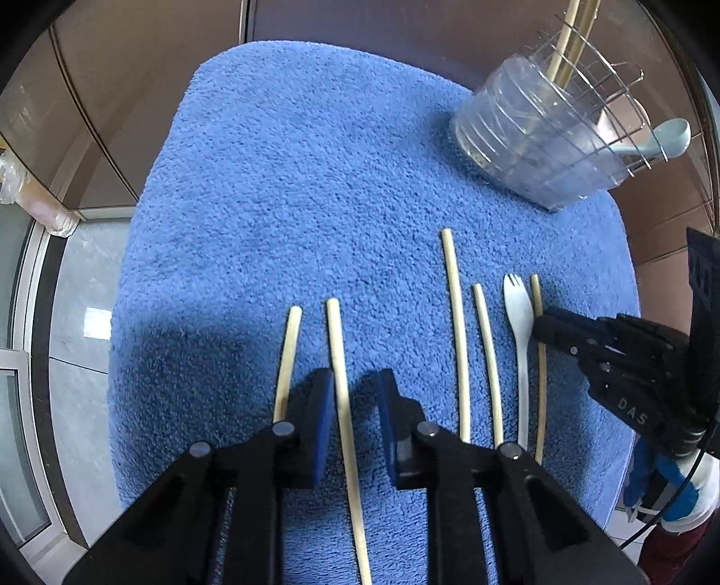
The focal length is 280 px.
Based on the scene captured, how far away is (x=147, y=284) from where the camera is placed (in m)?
0.104

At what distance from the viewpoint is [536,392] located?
0.156 m

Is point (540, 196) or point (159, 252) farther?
point (540, 196)

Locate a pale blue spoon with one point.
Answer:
(661, 139)

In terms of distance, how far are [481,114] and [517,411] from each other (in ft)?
0.641

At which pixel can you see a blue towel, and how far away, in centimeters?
(315, 180), 13.7 centimeters

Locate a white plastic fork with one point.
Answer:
(519, 311)

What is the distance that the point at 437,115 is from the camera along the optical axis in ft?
0.580

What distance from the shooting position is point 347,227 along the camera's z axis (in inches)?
5.39

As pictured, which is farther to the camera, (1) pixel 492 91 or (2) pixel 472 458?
(1) pixel 492 91

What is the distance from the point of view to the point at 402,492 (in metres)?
0.120

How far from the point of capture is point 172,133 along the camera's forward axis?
0.388 ft

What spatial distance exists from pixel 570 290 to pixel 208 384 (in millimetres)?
267

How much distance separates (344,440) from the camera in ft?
0.380

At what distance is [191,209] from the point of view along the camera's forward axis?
115 millimetres

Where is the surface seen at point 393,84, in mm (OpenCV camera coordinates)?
(30, -177, 171)

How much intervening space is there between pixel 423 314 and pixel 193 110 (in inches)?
7.63

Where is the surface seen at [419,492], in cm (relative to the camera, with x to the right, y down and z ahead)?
(3.4, 10.3, 12.2)

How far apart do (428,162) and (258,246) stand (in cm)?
12.1

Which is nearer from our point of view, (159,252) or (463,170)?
(159,252)
